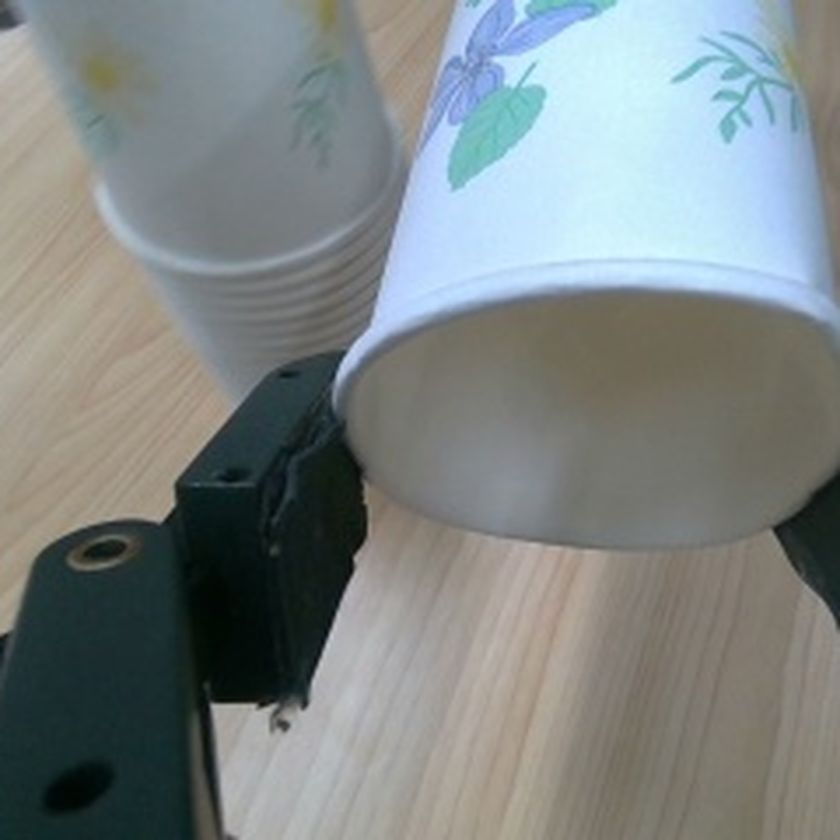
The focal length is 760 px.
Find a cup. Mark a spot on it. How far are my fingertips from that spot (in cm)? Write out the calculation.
Where the fingertips would meet: pixel (586, 470), depth: about 11.4 cm
Cup: pixel (607, 376), depth: about 8.7 cm
Ahead = object depth - fingertip depth = 8.7 - 11.4 = -2.7 cm
Right of the fingertips: about 0.0 cm
Down from the fingertips: about -1.3 cm
Straight-line distance = sqrt(ahead^2 + right^2 + down^2) = sqrt((-2.7)^2 + 0.0^2 + (-1.3)^2) = 3.0 cm
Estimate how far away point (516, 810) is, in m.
0.202
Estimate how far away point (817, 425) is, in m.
0.088
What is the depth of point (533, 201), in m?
0.074
